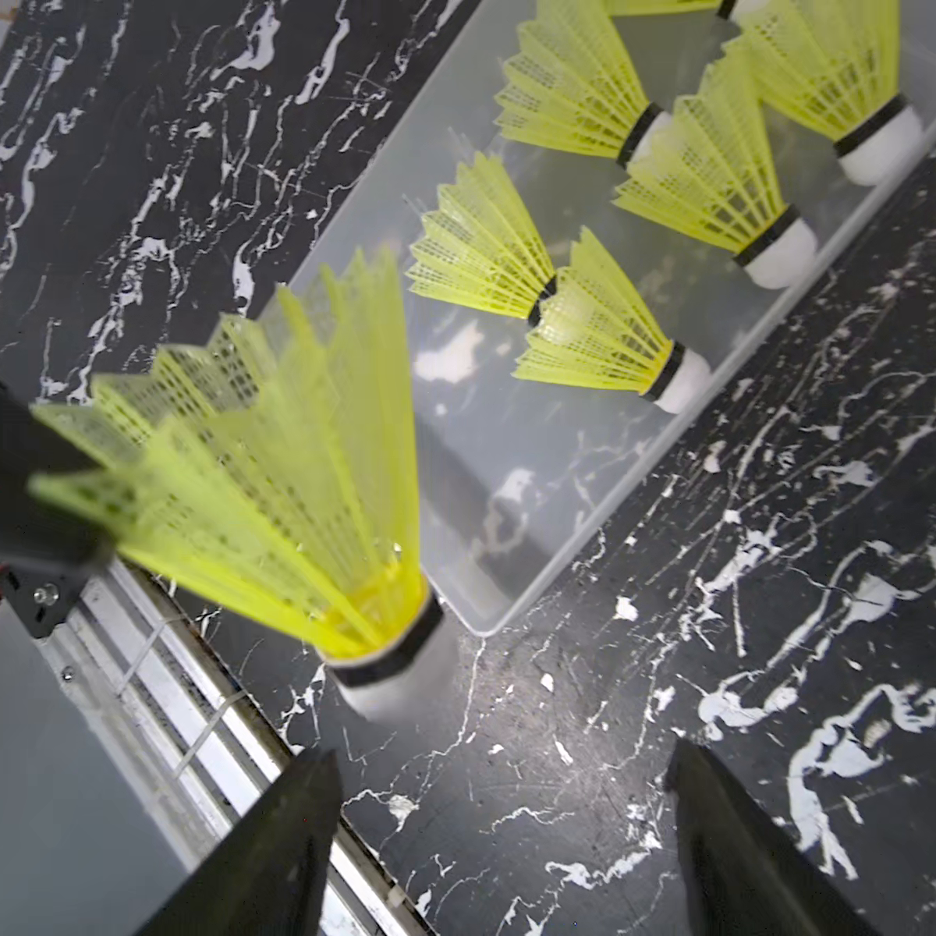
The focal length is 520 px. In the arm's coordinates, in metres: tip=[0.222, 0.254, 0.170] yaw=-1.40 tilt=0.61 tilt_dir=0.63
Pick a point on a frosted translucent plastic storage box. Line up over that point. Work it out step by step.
Frosted translucent plastic storage box: at (535, 456)
Where the gripper would land: (609, 618)
Offset right in the image ≈ -0.035 m
Offset up in the image ≈ 0.073 m
Image right, in the arm's axes = (cos(yaw), sin(yaw)) = (cos(-1.40), sin(-1.40)) = (0.170, -0.985)
Image up, in the arm's axes = (-sin(yaw), cos(yaw)) = (0.985, 0.170)
Move = offset right × image right + offset up × image up = -0.035 × (0.170, -0.985) + 0.073 × (0.985, 0.170) = (0.066, 0.047) m
New position = tip + move = (0.222, 0.254) + (0.066, 0.047) = (0.288, 0.301) m
Distance to move = √(0.066² + 0.047²) = 0.081 m
Lined up before moving (within 0.02 m)? 0.081 ≥ 0.02, so no
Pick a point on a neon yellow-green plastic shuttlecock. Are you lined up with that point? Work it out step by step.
Neon yellow-green plastic shuttlecock: at (483, 264)
Where the gripper would land: (609, 618)
Offset right in the image ≈ -0.045 m
Offset up in the image ≈ 0.143 m
Image right, in the arm's axes = (cos(yaw), sin(yaw)) = (cos(-1.40), sin(-1.40)) = (0.170, -0.985)
Image up, in the arm's axes = (-sin(yaw), cos(yaw)) = (0.985, 0.170)
Move = offset right × image right + offset up × image up = -0.045 × (0.170, -0.985) + 0.143 × (0.985, 0.170) = (0.133, 0.069) m
New position = tip + move = (0.222, 0.254) + (0.133, 0.069) = (0.355, 0.323) m
Distance to move = √(0.133² + 0.069²) = 0.150 m
Lined up (within 0.02 m)? 0.150 ≥ 0.02, so no
